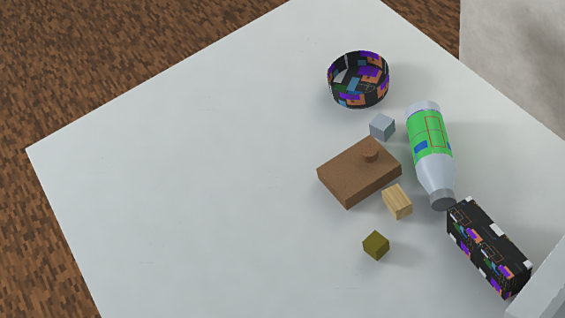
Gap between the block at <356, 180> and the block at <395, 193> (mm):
16 mm
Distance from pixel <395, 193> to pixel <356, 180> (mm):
52 mm
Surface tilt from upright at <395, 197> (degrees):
90°
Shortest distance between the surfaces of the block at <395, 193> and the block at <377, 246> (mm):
35 mm
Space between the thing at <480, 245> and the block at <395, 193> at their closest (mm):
48 mm
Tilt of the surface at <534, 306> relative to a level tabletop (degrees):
0°
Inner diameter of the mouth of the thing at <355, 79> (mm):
85 mm
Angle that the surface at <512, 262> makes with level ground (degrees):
0°
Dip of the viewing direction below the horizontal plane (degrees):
51°
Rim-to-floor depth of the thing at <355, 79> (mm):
28 mm
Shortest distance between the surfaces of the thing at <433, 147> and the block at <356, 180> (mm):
16 mm
